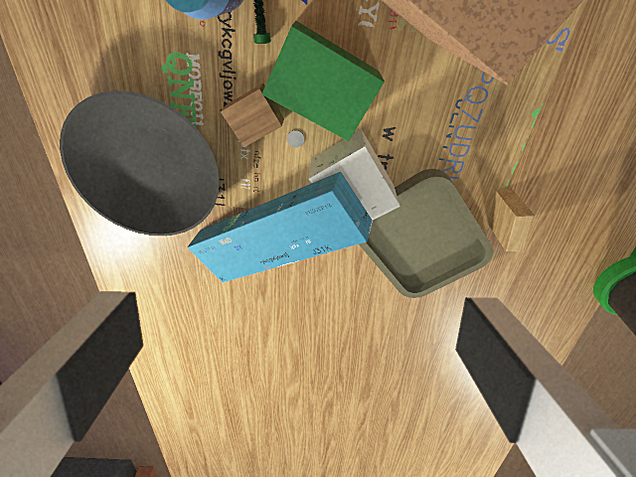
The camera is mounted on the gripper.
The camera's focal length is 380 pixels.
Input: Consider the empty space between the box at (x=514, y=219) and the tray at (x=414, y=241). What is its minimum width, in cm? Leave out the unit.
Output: 1
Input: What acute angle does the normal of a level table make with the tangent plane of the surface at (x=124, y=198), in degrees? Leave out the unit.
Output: 49
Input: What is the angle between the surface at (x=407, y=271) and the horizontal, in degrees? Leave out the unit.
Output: 0
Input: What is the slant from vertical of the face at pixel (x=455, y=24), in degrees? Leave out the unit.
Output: 90
